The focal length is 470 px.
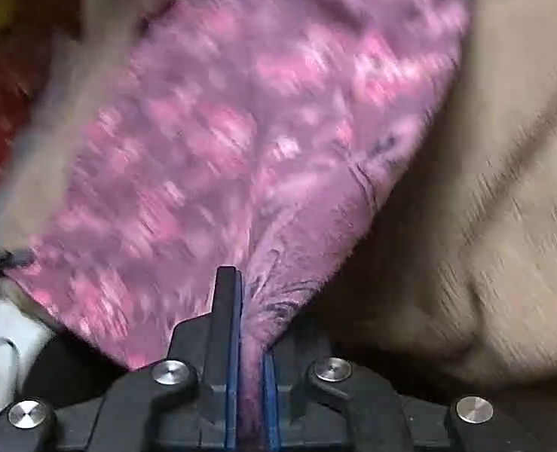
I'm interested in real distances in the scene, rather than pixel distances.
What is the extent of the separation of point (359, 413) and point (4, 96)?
127.0 centimetres

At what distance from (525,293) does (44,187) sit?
2.107ft

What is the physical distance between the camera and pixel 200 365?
3.61 inches

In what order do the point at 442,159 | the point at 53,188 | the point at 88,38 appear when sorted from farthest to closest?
the point at 88,38
the point at 53,188
the point at 442,159

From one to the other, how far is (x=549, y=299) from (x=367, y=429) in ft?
0.367

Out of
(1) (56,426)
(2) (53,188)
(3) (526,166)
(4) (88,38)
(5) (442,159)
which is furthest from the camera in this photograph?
(4) (88,38)

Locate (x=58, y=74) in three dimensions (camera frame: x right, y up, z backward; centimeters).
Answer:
(-49.6, 33.1, -91.9)

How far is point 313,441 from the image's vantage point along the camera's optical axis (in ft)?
0.245

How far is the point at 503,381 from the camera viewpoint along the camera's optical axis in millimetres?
157

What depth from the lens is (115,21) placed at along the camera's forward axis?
2.422ft

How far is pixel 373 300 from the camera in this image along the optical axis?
19.7cm

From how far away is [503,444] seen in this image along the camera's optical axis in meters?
0.065

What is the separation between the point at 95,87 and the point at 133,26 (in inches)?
4.30

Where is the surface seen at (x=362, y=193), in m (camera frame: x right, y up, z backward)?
(0.023, 0.008, -0.124)

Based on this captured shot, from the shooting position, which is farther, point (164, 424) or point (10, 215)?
point (10, 215)

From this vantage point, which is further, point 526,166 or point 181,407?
point 526,166

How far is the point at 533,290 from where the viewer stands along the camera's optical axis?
0.152 m

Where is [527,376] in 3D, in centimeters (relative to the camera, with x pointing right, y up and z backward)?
(9.1, -5.8, -14.7)

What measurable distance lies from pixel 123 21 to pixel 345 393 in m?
0.760

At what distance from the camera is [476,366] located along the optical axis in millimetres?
165

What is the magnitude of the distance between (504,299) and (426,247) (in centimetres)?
4.0

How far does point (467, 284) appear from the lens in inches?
6.73

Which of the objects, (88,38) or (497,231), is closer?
(497,231)
